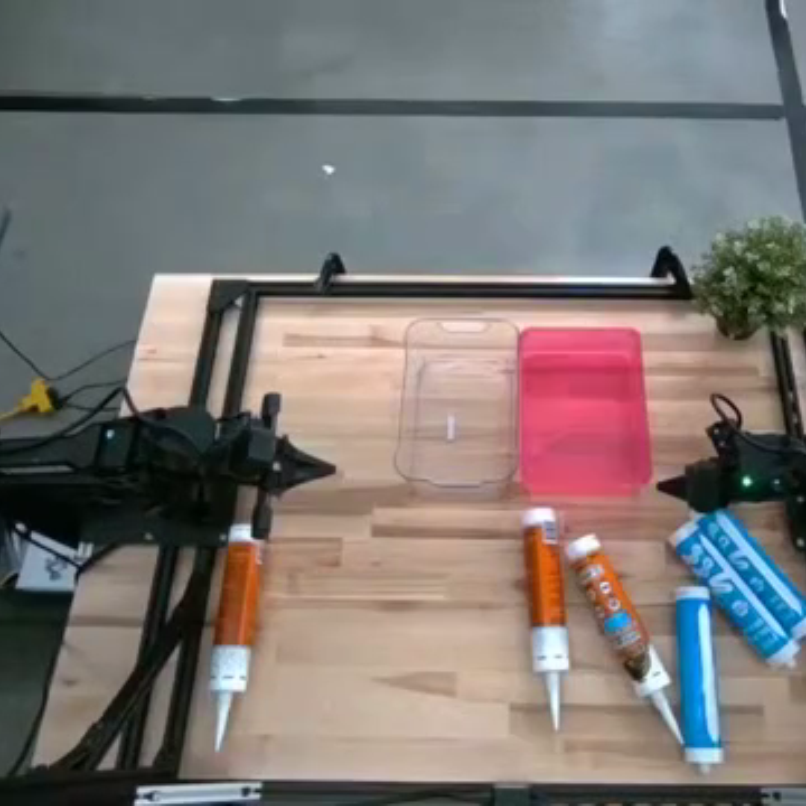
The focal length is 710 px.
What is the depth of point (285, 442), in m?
0.898
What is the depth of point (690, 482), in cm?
90.3
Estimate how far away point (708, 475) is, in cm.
91.1
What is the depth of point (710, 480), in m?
0.915
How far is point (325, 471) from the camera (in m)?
0.927
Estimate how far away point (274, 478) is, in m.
0.885
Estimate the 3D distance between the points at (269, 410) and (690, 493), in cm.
54.3
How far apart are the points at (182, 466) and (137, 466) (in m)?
0.052
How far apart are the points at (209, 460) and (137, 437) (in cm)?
8.4
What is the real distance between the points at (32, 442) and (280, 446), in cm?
28.4
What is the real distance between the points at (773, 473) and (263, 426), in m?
0.603
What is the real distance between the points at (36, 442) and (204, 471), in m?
0.199
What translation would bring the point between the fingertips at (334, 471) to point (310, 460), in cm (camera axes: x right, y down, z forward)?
-2.8, -1.6, -1.8
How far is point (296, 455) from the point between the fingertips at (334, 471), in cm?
5.5
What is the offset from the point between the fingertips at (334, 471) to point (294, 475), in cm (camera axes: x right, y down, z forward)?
-4.3, 0.2, -3.7
